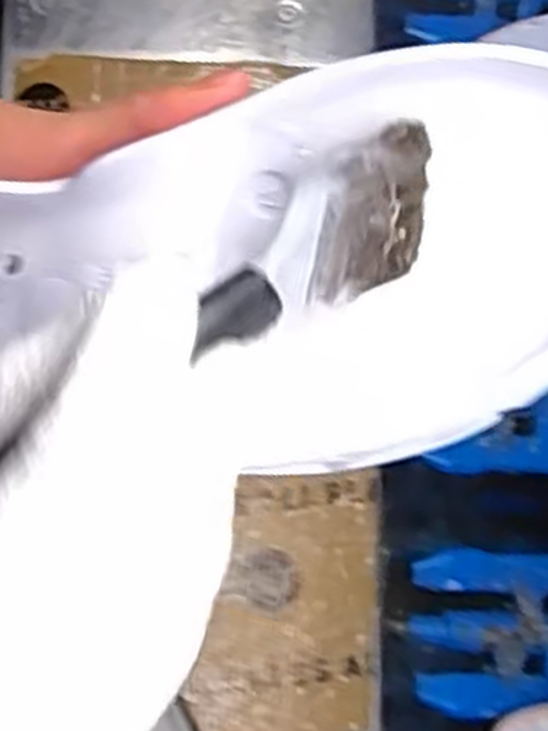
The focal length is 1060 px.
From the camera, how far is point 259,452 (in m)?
0.265

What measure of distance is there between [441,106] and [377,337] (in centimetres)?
5.7

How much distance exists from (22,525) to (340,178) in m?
0.106

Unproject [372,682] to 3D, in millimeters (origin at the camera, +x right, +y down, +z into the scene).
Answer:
(53, 173, 615)

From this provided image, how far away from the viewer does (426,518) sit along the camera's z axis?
0.878m

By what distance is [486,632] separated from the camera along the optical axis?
657 millimetres

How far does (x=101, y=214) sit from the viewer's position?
0.281 meters

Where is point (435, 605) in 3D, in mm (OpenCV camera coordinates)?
(94, 141, 664)

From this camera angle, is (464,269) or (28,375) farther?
(464,269)

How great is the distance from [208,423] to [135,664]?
5.3 cm

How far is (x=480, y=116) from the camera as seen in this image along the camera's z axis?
247mm

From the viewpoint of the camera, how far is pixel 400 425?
0.256m

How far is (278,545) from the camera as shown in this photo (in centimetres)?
61.6

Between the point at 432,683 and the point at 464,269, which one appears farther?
the point at 432,683

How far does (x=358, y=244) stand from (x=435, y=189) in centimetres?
2.2

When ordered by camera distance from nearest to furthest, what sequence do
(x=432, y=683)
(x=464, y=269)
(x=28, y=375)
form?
(x=28, y=375) < (x=464, y=269) < (x=432, y=683)

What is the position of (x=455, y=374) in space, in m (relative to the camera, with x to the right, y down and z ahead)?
(0.041, 0.001, 0.252)

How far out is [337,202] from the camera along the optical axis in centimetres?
24.3

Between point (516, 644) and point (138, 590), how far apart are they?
477 millimetres

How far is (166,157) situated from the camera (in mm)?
270

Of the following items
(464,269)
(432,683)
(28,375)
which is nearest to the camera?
(28,375)

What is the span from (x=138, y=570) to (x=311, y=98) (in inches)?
4.76

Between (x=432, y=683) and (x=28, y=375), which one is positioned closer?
(x=28, y=375)
